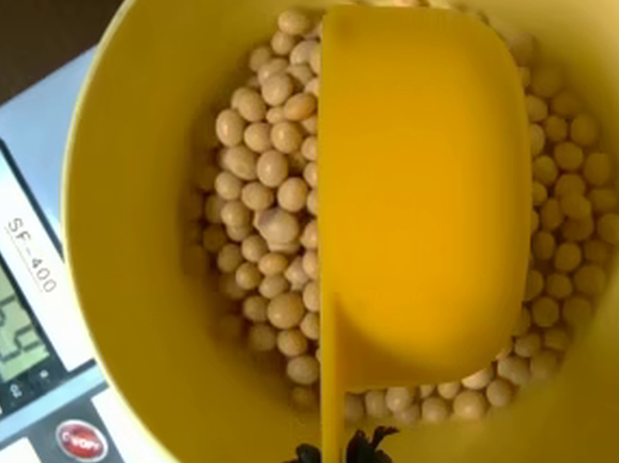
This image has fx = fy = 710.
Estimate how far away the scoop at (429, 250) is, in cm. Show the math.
Actual size ≈ 2.9 cm
Edges: (321, 250), (527, 250)
Apparent size = 527 − 321 = 206 px
Distance from the camera = focal length × actual size ÷ apparent size = 710 × 2.9 ÷ 206 = 10.0 cm
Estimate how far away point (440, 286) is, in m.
0.09
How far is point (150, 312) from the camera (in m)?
0.14
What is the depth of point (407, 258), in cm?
9.2
